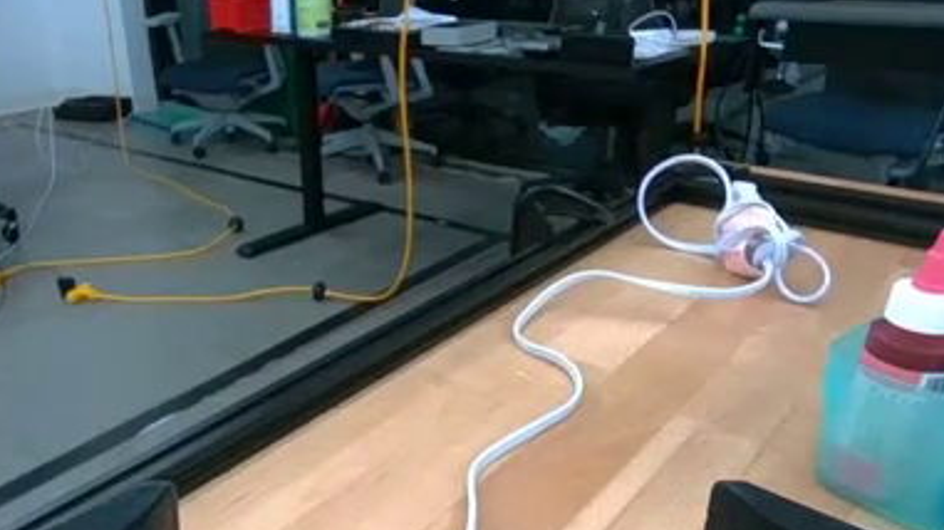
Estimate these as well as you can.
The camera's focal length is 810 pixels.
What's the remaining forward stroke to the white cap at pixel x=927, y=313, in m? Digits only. 0.212
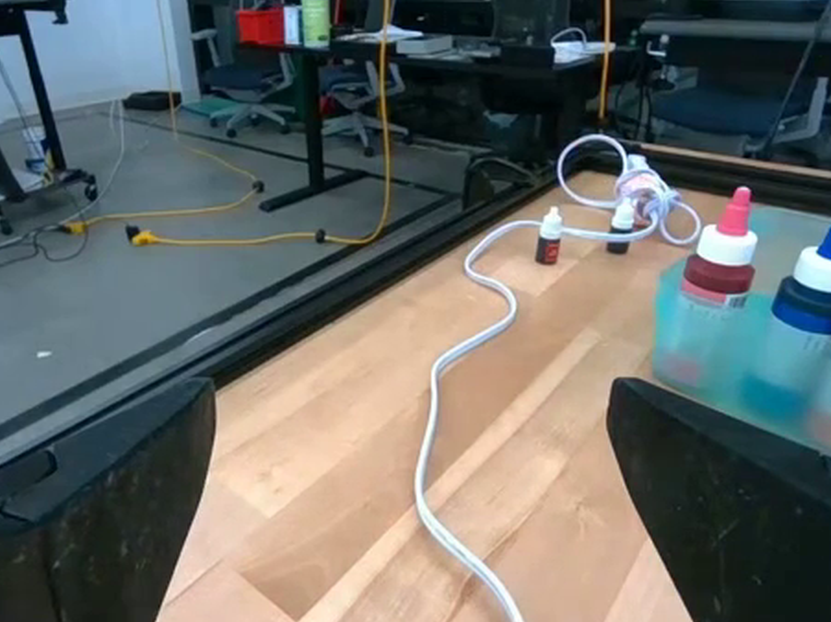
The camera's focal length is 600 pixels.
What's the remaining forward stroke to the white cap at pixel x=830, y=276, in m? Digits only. 0.191
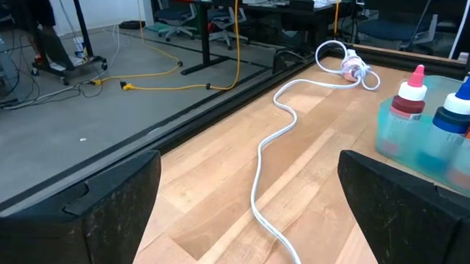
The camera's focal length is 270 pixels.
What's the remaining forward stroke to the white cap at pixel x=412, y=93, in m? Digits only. 0.212
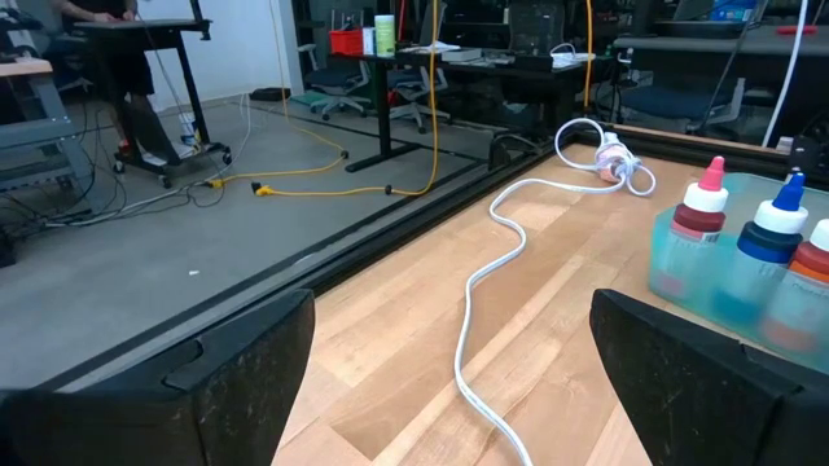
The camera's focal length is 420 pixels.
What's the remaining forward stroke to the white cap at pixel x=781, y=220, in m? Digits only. 0.181
